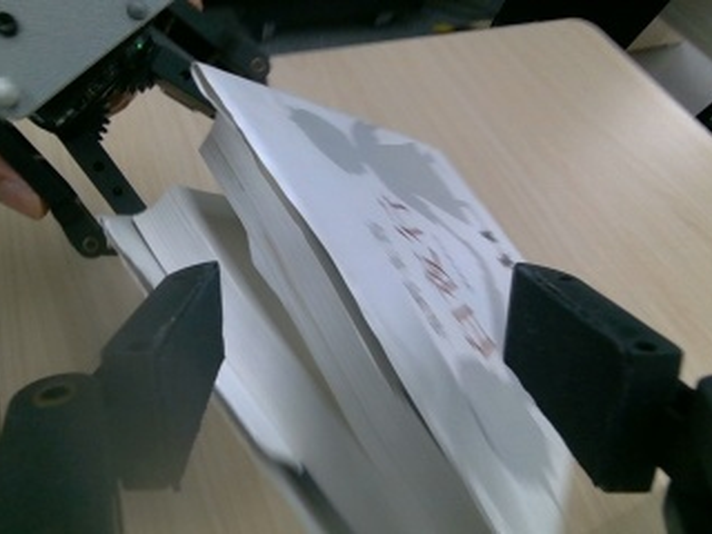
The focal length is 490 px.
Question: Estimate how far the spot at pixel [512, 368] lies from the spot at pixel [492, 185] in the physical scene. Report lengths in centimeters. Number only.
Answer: 30.8

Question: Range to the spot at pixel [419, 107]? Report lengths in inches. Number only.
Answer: 16.7

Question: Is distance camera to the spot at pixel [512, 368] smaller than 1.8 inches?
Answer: No.

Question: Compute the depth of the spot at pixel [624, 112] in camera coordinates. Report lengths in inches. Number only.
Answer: 18.9

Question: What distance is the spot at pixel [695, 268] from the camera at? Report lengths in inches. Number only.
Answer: 15.1

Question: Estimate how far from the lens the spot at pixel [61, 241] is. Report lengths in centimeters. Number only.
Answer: 28.8

